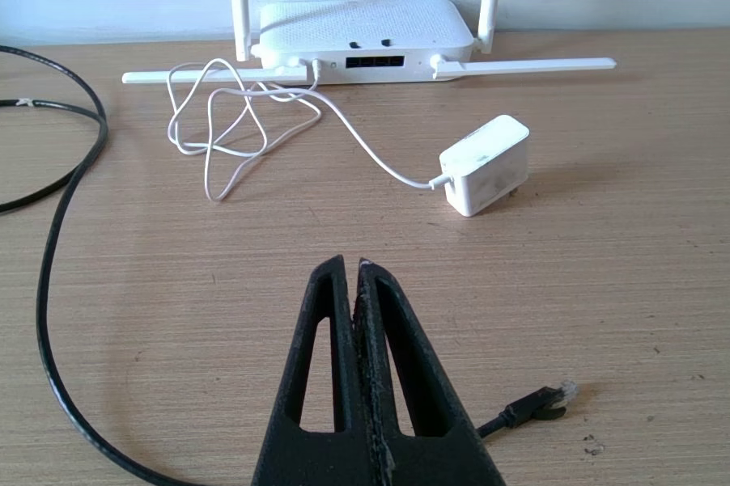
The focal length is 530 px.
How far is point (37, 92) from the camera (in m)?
0.532
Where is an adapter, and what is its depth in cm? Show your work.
Pixel: (485, 164)
Opposite edges: (444, 192), (528, 138)
Span in the image = sqrt((528 - 444)**2 + (192 - 138)**2) = 100 px
True span ~ 7.2 cm
Depth = focal length * true span / span in the image = 530 * 7.2 / 100 = 38.2 cm
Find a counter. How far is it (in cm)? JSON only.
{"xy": [678, 307], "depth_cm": 33.7}
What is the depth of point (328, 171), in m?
0.436
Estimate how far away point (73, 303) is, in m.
0.350
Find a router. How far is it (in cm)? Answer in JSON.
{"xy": [362, 36], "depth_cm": 52.4}
